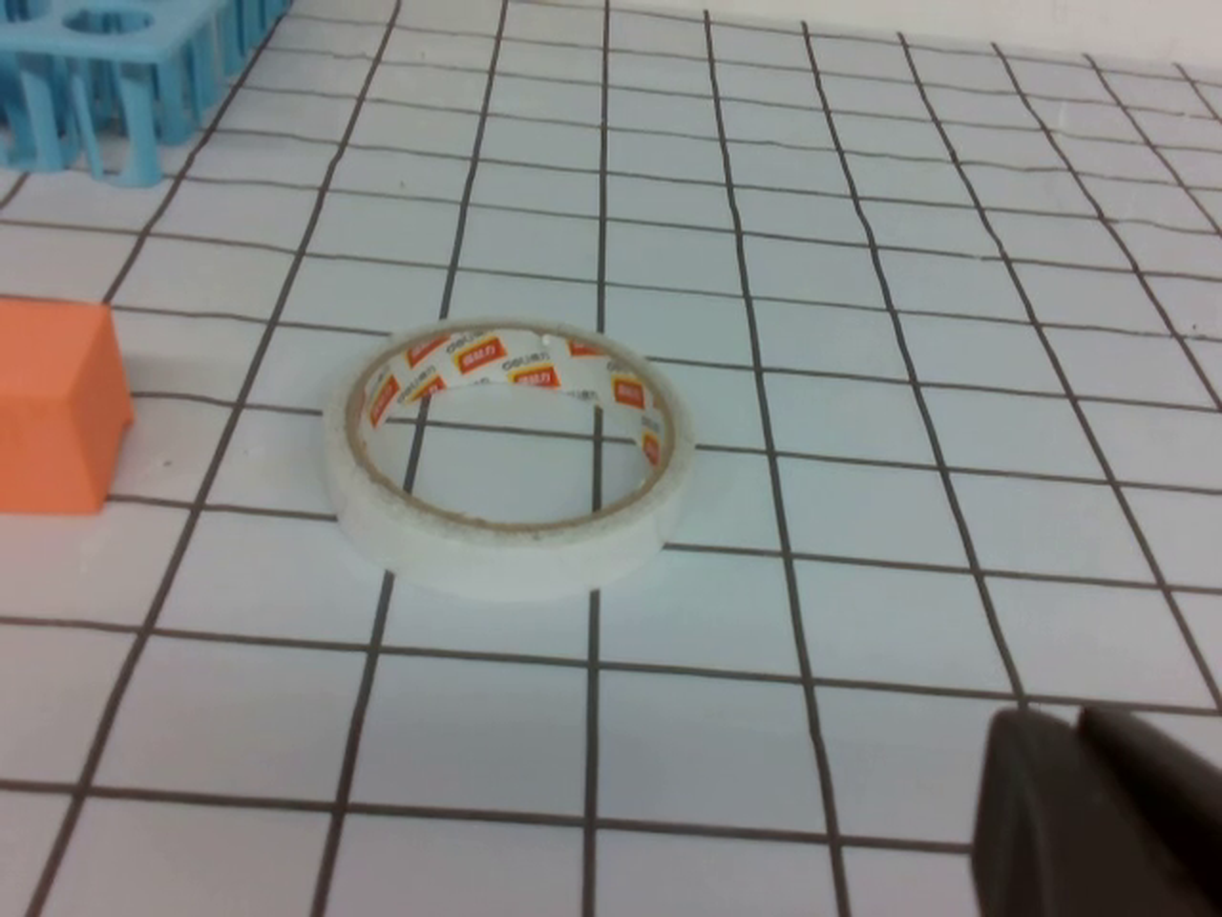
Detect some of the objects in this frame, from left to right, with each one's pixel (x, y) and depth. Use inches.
- orange block: [65, 404], 10.0 in
- blue plastic rack: [73, 73], 14.5 in
- white tape roll: [421, 543], 10.5 in

